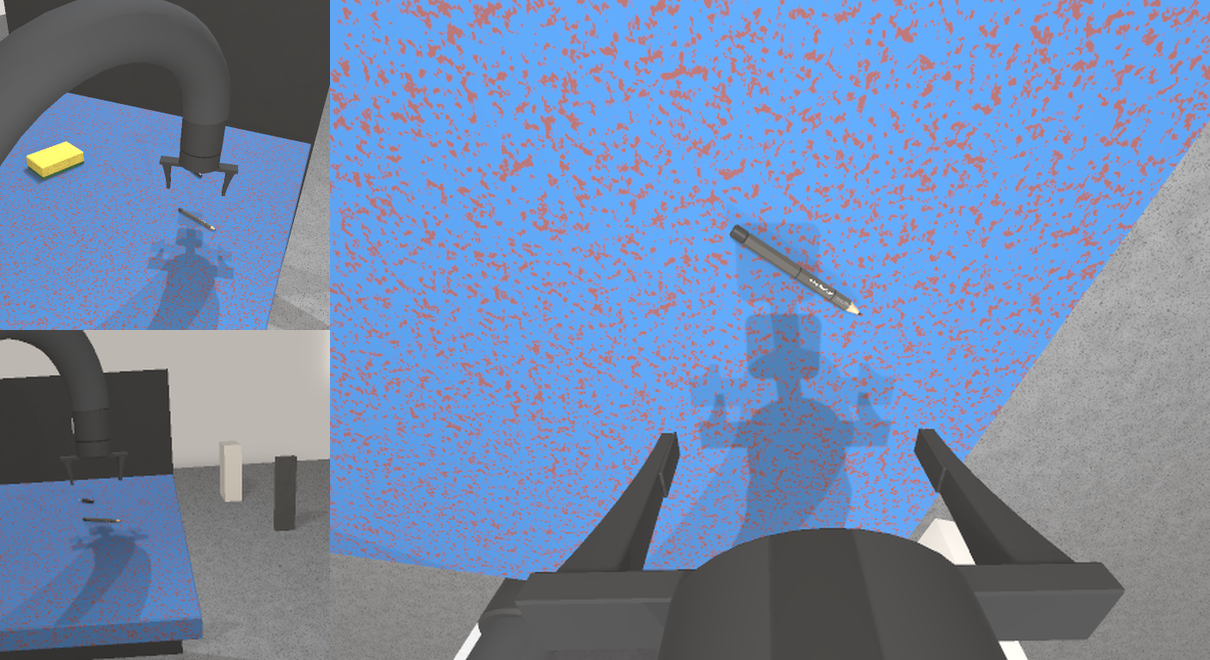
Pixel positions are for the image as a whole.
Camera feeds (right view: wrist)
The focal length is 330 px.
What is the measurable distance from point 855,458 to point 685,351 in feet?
0.49

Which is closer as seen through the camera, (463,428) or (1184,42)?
(1184,42)

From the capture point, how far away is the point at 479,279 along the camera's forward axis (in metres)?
0.19

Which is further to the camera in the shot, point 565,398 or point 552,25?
point 565,398

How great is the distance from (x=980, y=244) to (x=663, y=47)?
6.98 inches

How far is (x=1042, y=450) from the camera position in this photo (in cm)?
135.8

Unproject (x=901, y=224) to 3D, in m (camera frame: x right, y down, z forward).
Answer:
(0.068, -0.055, 0.171)

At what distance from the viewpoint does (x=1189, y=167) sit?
89.4 cm

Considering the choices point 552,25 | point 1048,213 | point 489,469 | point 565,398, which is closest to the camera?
point 552,25

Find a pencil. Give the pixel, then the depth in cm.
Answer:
(792, 268), 17.5 cm

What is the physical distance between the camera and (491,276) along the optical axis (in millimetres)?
185

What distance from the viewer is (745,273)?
18.3 cm

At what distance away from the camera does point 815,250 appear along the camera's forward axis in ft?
0.58

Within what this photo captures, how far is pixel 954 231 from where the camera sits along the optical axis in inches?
6.79

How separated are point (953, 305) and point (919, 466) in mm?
131

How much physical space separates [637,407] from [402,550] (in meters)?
0.30

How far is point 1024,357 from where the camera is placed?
20.6 centimetres

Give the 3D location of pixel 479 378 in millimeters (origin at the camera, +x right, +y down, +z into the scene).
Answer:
(-190, 32, 216)
